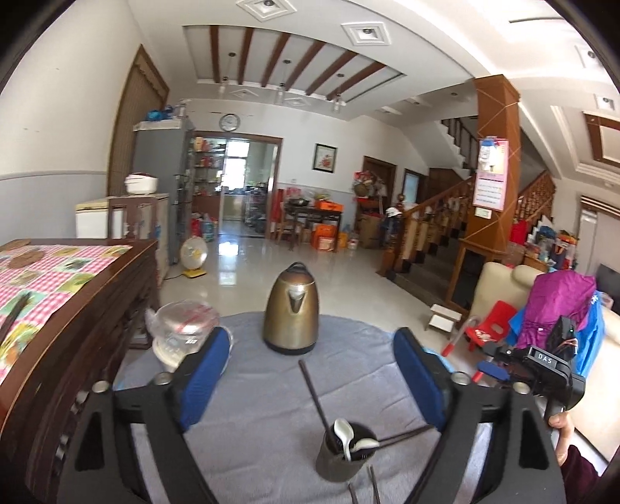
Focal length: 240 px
range to the surface at (256, 309): 7 ft
distance camera to the surface at (463, 214): 11 ft
the surface at (177, 116) camera range: 7 ft
direct distance the surface at (193, 257)–the surface at (195, 106): 10 ft
measured depth of the surface at (205, 153): 13 ft
camera-nearest of the surface at (193, 257) and the surface at (195, 106): The surface at (193, 257)
